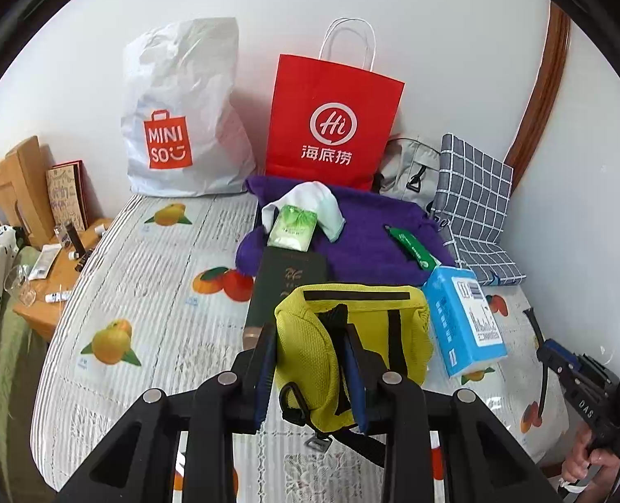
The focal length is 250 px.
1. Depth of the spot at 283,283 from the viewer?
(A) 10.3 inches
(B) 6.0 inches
(A) 10.3 inches
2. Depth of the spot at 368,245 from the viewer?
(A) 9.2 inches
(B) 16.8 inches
(B) 16.8 inches
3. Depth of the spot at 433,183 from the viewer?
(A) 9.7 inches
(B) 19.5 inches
(B) 19.5 inches
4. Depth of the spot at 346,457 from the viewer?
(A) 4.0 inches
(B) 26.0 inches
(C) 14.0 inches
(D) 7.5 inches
(D) 7.5 inches
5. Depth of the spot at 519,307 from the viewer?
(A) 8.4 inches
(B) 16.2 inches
(B) 16.2 inches
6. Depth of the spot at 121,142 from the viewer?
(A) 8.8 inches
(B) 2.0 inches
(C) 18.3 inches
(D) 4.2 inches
(C) 18.3 inches
